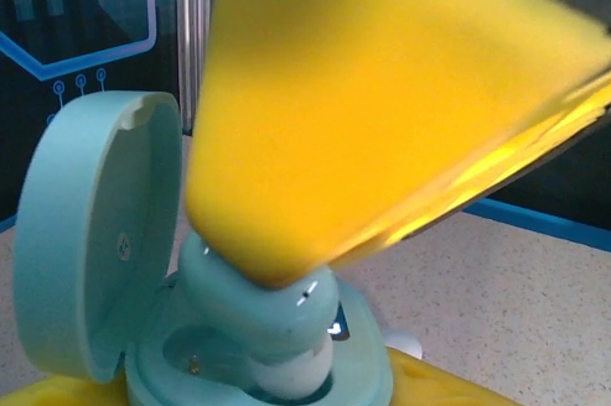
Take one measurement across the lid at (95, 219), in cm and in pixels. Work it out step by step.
Actual span ≈ 3.7 cm
Opposite edges: (70, 375), (117, 92)
Span in the image = √((117 - 70)² + (375 - 92)²) = 287 px
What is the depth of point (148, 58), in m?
0.74
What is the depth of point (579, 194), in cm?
61.5
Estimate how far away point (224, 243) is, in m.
0.05
